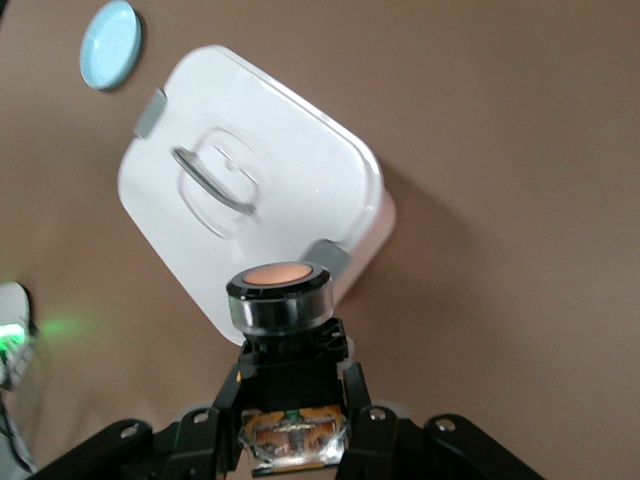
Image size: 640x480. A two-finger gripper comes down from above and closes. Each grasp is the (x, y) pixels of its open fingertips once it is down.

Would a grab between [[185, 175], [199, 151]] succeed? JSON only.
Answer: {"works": true}

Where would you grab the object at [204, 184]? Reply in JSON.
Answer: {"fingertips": [[202, 198], [217, 175]]}

